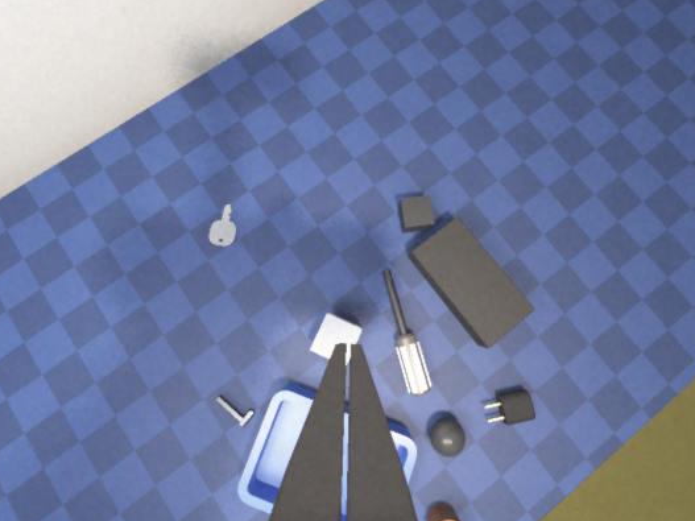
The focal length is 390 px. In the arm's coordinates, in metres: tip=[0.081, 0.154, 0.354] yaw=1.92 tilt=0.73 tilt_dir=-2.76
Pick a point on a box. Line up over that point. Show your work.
Box: at (471, 284)
Where the gripper would land if it went straight down: (356, 321)
Error right in the image ≈ 0.112 m
Error up in the image ≈ 0.039 m
Image right, in the arm's axes = (cos(yaw), sin(yaw)) = (cos(1.92), sin(1.92)) = (-0.342, 0.940)
Image up, in the arm's axes = (-sin(yaw), cos(yaw)) = (-0.940, -0.342)
Move = error right × image right + error up × image up = 0.112 × (-0.342, 0.940) + 0.039 × (-0.940, -0.342) = (-0.075, 0.092) m
Goal = tip + move = (0.081, 0.154) + (-0.075, 0.092) = (0.006, 0.246) m
Length of the move = √((-0.075)² + 0.092²) = 0.119 m
Lined up before the move (within 0.02 m)? 0.119 ≥ 0.02, so no
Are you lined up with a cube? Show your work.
Cube: at (334, 335)
Where the gripper would land if it went straight down: (356, 321)
Error right in the image ≈ -0.020 m
Error up in the image ≈ -0.012 m
Image right, in the arm's axes = (cos(yaw), sin(yaw)) = (cos(1.92), sin(1.92)) = (-0.342, 0.940)
Image up, in the arm's axes = (-sin(yaw), cos(yaw)) = (-0.940, -0.342)
Move = error right × image right + error up × image up = -0.020 × (-0.342, 0.940) + (-0.012) × (-0.940, -0.342) = (0.018, -0.015) m
Goal = tip + move = (0.081, 0.154) + (0.018, -0.015) = (0.099, 0.139) m
Length of the move = √(0.018² + (-0.015)²) = 0.023 m
Lined up (within 0.02 m)? 0.023 ≥ 0.02, so no
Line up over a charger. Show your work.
Charger: at (513, 406)
Where the gripper would land if it went straight down: (356, 321)
Error right in the image ≈ 0.153 m
Error up in the image ≈ -0.076 m
Image right, in the arm's axes = (cos(yaw), sin(yaw)) = (cos(1.92), sin(1.92)) = (-0.342, 0.940)
Image up, in the arm's axes = (-sin(yaw), cos(yaw)) = (-0.940, -0.342)
Move = error right × image right + error up × image up = 0.153 × (-0.342, 0.940) + (-0.076) × (-0.940, -0.342) = (0.019, 0.170) m
Goal = tip + move = (0.081, 0.154) + (0.019, 0.170) = (0.100, 0.324) m
Length of the move = √(0.019² + 0.170²) = 0.171 m
Lined up before the move (within 0.02 m)? 0.171 ≥ 0.02, so no
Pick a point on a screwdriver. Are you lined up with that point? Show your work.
Screwdriver: at (408, 347)
Where the gripper would land if it went straight down: (356, 321)
Error right in the image ≈ 0.051 m
Error up in the image ≈ -0.023 m
Image right, in the arm's axes = (cos(yaw), sin(yaw)) = (cos(1.92), sin(1.92)) = (-0.342, 0.940)
Image up, in the arm's axes = (-sin(yaw), cos(yaw)) = (-0.940, -0.342)
Move = error right × image right + error up × image up = 0.051 × (-0.342, 0.940) + (-0.023) × (-0.940, -0.342) = (0.004, 0.056) m
Goal = tip + move = (0.081, 0.154) + (0.004, 0.056) = (0.085, 0.210) m
Length of the move = √(0.004² + 0.056²) = 0.056 m
Lined up (within 0.02 m)? 0.056 ≥ 0.02, so no
